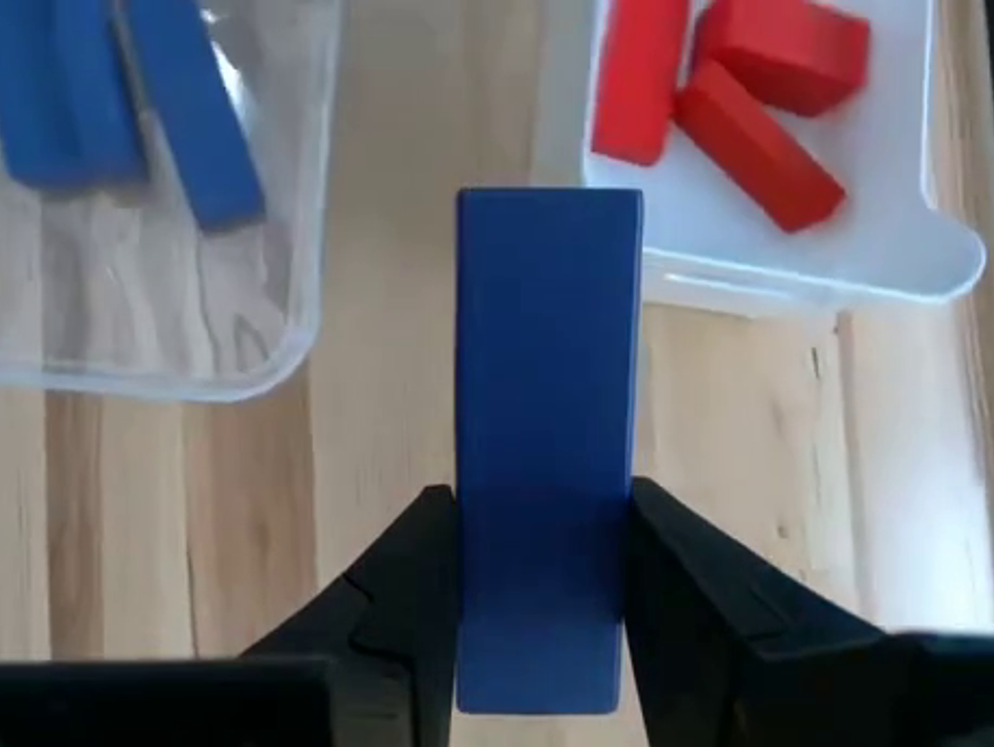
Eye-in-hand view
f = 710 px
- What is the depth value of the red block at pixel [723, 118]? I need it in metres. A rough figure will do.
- Estimated at 0.27m.
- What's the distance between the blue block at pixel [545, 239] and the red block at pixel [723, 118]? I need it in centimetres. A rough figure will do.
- roughly 22cm
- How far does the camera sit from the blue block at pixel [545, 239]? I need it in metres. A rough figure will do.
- Estimated at 0.09m.
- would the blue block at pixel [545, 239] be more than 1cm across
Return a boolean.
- true
